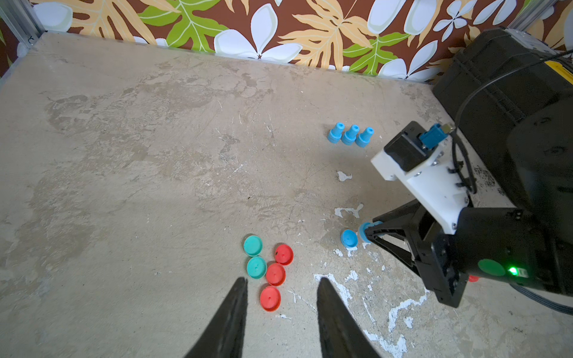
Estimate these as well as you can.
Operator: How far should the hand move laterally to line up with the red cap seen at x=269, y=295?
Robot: 1.8 cm left
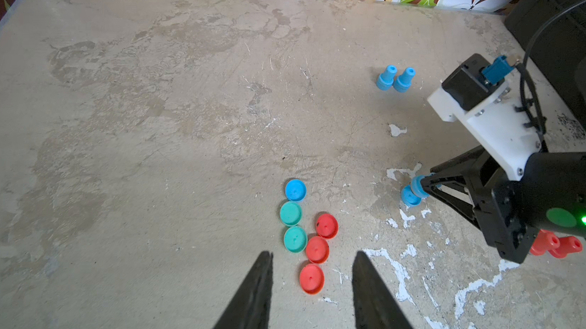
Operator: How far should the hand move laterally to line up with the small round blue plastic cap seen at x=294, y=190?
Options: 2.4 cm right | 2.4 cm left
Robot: 2.4 cm left
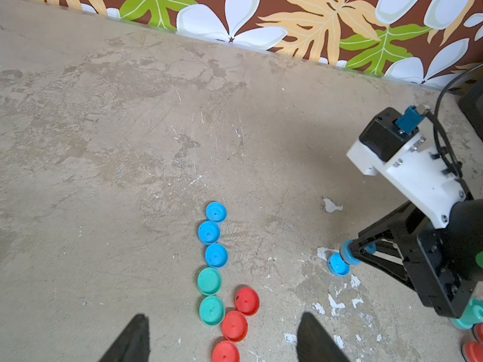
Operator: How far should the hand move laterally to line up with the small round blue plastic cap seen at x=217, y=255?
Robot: 1.0 cm left
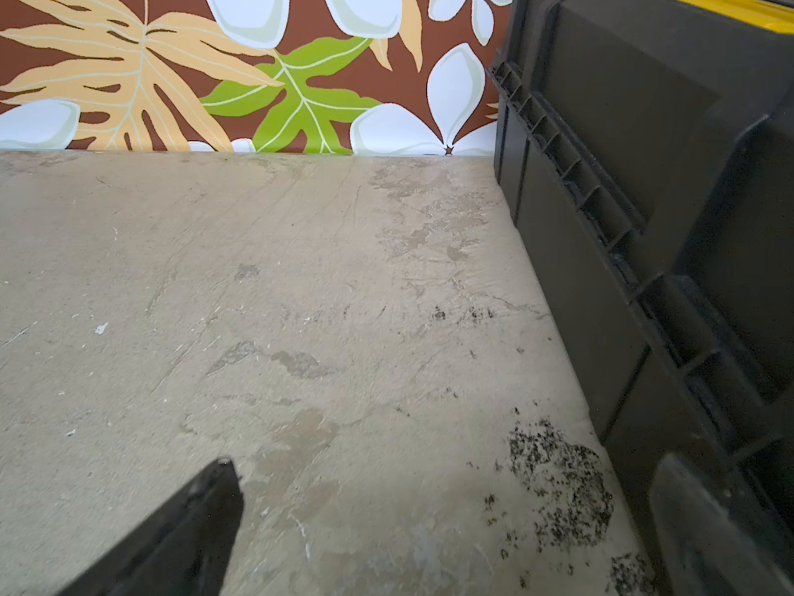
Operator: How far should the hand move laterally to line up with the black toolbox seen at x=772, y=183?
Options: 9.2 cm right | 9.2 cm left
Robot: 9.2 cm right
